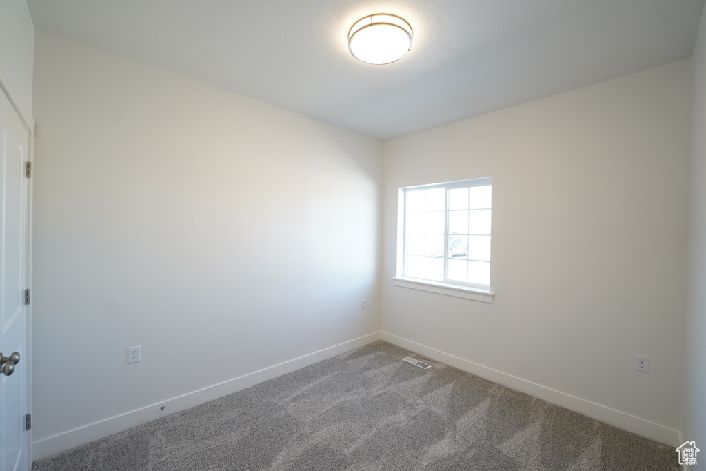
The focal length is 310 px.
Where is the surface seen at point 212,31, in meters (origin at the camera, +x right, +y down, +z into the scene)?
(-0.83, -1.20, 1.83)

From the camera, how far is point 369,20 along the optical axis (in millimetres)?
1682

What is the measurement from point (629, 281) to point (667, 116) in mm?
1135

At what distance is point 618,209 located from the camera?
88.7 inches

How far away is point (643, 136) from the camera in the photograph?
84.8 inches

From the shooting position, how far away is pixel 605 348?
2305 mm

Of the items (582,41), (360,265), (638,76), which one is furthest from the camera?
(360,265)

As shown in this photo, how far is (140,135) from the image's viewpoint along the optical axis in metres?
2.16

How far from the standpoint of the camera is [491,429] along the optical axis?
217cm

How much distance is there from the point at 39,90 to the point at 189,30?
94cm

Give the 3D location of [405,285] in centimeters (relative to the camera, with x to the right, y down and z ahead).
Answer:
(62, 59, 369)

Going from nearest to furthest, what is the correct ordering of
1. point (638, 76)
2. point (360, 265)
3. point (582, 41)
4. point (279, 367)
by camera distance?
point (582, 41), point (638, 76), point (279, 367), point (360, 265)

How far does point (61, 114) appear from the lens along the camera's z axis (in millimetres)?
1886

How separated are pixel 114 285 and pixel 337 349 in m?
2.17

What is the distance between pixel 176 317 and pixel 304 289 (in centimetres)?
117

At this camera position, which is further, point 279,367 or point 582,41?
point 279,367

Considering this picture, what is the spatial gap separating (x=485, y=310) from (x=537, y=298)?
48 centimetres

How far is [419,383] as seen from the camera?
2.82 meters

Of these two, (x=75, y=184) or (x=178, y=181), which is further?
(x=178, y=181)

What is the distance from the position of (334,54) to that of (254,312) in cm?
216

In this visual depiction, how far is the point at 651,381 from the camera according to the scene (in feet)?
6.96

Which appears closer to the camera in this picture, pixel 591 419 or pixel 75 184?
pixel 75 184

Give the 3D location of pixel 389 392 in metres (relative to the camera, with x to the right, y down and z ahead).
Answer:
(0.31, 1.34, 2.64)
